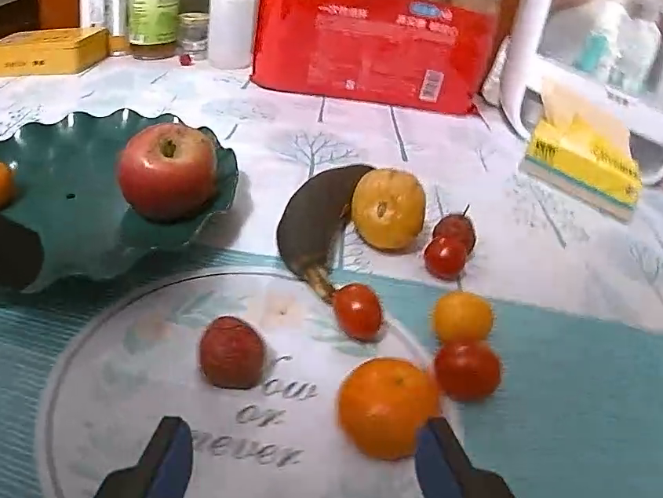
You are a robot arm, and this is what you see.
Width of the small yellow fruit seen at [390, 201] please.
Measured across, the small yellow fruit seen at [390, 201] comes to 48 millimeters.
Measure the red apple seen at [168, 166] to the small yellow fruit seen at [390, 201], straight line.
In the real scene, the red apple seen at [168, 166] and the small yellow fruit seen at [390, 201] are separated by 141 millimeters, point to point.
